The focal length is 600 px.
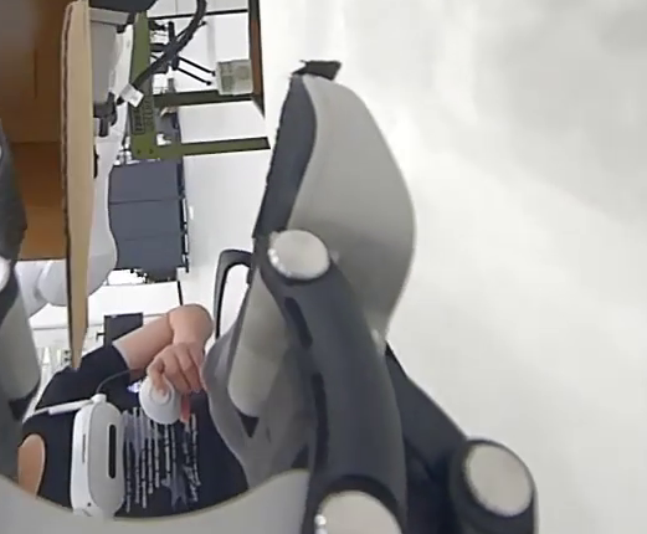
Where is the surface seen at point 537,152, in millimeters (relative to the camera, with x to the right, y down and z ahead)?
(87, -48, 262)

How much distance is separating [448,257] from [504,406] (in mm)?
78

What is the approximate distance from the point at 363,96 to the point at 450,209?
11.7 cm

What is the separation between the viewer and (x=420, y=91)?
34.1 centimetres

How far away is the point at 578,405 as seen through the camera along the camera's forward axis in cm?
28.0

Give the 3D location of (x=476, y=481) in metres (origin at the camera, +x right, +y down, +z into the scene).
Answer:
(0.017, 0.024, 0.080)

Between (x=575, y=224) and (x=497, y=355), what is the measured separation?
0.10m

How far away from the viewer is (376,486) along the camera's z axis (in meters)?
0.07

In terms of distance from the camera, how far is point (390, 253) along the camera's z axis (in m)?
0.10

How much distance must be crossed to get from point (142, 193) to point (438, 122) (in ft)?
14.85

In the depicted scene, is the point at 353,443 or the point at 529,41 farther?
the point at 529,41

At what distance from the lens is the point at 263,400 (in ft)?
0.29

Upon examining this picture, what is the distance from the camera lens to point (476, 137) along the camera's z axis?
0.30 meters

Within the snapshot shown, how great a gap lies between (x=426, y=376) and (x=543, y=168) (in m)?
0.20

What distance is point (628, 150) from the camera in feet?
0.71

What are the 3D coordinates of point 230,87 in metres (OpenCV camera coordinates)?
(-0.171, -0.348, 1.119)

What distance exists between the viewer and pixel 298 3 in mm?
501

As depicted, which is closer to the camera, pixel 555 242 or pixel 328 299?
pixel 328 299

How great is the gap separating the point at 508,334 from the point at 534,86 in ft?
0.41

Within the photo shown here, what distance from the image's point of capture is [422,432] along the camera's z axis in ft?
0.28

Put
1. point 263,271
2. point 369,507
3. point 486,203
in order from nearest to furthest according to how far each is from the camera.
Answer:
1. point 369,507
2. point 263,271
3. point 486,203

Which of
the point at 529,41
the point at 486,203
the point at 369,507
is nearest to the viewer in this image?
the point at 369,507
